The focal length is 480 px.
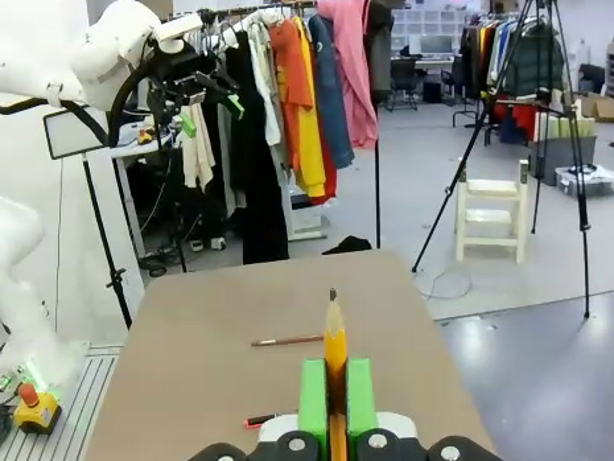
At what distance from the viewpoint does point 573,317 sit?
7.210 ft

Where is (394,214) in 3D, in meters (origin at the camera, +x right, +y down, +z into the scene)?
(0.647, -0.121, 3.528)

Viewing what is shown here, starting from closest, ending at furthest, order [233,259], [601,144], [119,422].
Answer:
[119,422], [233,259], [601,144]

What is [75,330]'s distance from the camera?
2.038 meters

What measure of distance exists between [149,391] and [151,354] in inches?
4.09

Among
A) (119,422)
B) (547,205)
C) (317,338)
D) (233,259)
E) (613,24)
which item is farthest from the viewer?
(613,24)

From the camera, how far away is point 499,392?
1828 mm

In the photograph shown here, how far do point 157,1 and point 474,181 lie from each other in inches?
191.66

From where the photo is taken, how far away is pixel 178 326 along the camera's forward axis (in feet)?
3.026

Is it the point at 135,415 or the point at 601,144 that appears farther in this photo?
the point at 601,144

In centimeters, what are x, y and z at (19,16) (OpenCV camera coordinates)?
(-108.3, -81.4, 144.6)

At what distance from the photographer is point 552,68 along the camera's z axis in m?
3.644

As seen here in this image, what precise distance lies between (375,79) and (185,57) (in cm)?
150.5

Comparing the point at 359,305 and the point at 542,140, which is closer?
the point at 359,305

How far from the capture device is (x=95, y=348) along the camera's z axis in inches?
43.37

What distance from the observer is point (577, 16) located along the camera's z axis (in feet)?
18.274

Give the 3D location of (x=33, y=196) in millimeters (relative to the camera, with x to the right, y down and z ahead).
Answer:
(-1110, -152, 1728)

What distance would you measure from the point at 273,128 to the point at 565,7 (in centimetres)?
587.9

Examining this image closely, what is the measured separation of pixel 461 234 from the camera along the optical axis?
2.804 m

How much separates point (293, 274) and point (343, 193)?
2.971 meters

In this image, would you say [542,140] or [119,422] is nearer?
[119,422]

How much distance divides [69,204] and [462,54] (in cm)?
493.9

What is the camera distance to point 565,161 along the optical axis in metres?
3.793
